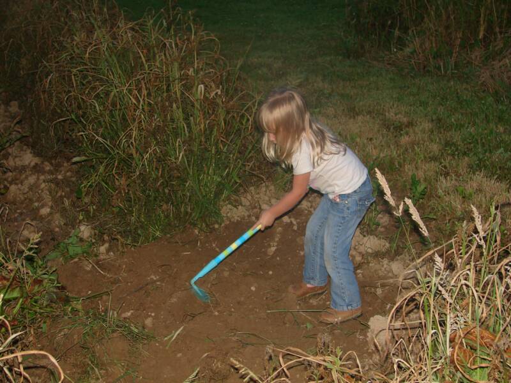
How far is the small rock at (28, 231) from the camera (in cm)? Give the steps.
Edge pixels: (21, 232), (37, 232)
Actual size ≈ 10.7 cm
Apparent size = 37 - 21 = 16 px
Focal length ≈ 540 px
Distance = focal length * actual size / apparent size = 540 * 10.7 / 16 = 361.1 cm
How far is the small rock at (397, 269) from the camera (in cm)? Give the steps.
Edge pixels: (397, 260), (397, 275)
Actual size ≈ 9.4 cm
Apparent size = 275 - 260 = 15 px
Distance = focal length * actual size / apparent size = 540 * 9.4 / 15 = 338.4 cm
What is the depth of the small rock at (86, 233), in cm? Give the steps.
Edge pixels: (86, 223), (86, 240)
Actual size ≈ 11.2 cm
Apparent size = 240 - 223 = 17 px
Distance = focal length * actual size / apparent size = 540 * 11.2 / 17 = 355.8 cm
